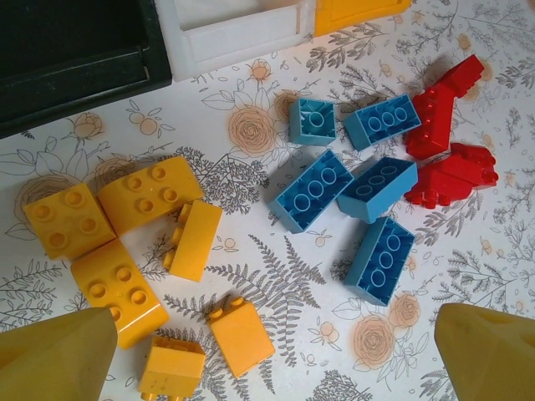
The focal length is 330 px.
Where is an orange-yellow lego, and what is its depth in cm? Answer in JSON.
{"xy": [69, 223], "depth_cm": 17.1}
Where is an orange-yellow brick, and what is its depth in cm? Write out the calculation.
Position in the image: (155, 191)
Opposite edges: (139, 171), (160, 215)
Size in pixels = √((160 − 139)² + (215 − 171)²) = 49 px
True size ≈ 3.1 cm
Depth = focal length × true size / size in pixels = 330 × 3.1 / 49 = 20.9 cm
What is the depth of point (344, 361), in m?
0.249
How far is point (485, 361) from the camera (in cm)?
7.4
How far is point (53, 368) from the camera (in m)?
0.069
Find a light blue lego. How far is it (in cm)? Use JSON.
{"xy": [307, 196], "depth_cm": 24.0}
